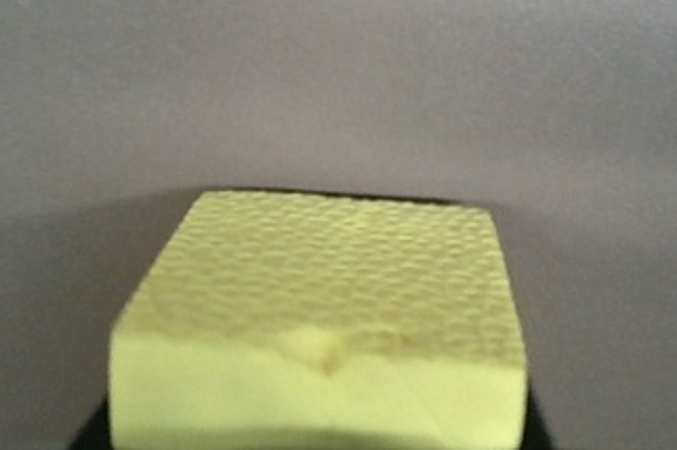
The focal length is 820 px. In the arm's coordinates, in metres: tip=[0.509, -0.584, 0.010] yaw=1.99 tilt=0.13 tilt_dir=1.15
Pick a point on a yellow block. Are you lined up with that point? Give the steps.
Yellow block: pixel (318, 360)
Going straight down, the gripper lands at: (327, 424)
Offset right in the picture ≈ -0.002 m
Offset up in the picture ≈ 0.036 m
Picture right, in the arm's axes = (cos(yaw), sin(yaw)) = (cos(1.99), sin(1.99)) = (-0.407, 0.913)
Picture up, in the arm's axes = (-sin(yaw), cos(yaw)) = (-0.913, -0.407)
Move = offset right * picture right + offset up * picture up = -0.002 * (-0.407, 0.913) + 0.036 * (-0.913, -0.407) = (-0.032, -0.016) m
New position = tip + move = (0.509, -0.584) + (-0.032, -0.016) = (0.477, -0.600) m
Length of the move = sqrt((-0.032)^2 + (-0.016)^2) = 0.036 m
Lined up (within 0.02 m)? 0.036 >= 0.02, so no
